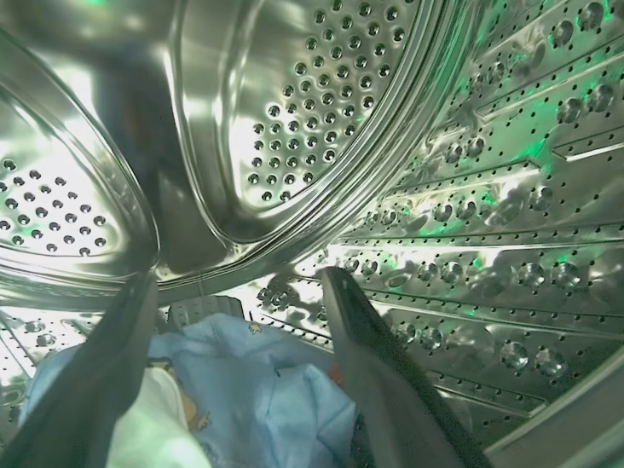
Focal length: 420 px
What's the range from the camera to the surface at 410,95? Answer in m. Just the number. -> 0.345
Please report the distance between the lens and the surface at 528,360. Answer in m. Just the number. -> 0.229
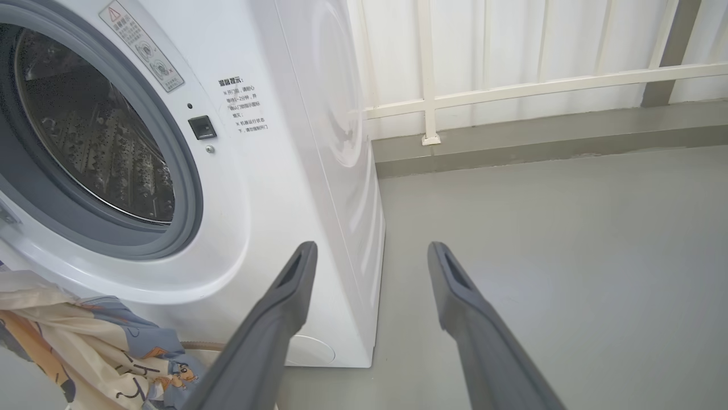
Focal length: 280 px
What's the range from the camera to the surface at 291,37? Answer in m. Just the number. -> 0.263
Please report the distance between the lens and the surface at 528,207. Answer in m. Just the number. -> 0.765
